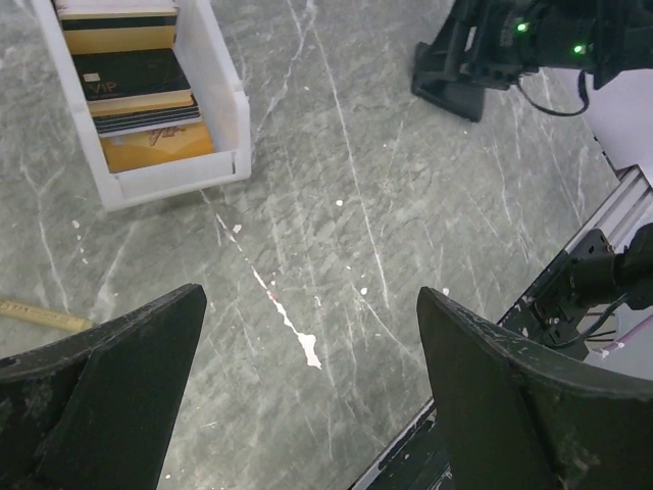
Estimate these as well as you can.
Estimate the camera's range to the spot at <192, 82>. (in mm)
370 mm
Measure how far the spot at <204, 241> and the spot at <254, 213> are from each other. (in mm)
54 mm
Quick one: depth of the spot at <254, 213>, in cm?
38.0 cm
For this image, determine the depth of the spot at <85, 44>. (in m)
0.323 m
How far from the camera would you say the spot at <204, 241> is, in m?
0.355 m
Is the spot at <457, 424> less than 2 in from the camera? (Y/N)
N
